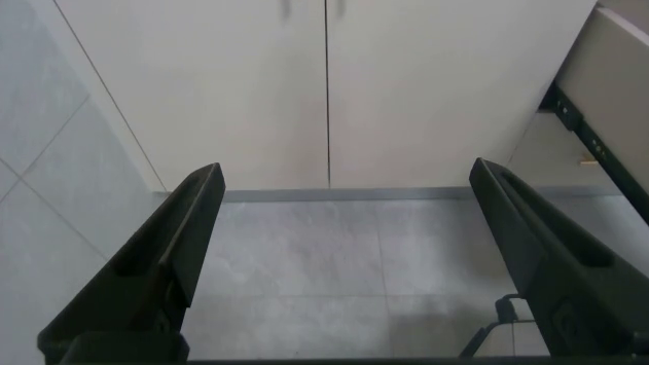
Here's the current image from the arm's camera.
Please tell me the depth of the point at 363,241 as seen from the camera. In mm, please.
Around 910 millimetres.
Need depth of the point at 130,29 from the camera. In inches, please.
Around 21.4 inches.
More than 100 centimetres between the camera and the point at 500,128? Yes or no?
No.
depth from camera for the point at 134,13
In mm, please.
Around 526 millimetres.
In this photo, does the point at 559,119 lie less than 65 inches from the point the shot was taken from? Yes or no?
Yes.
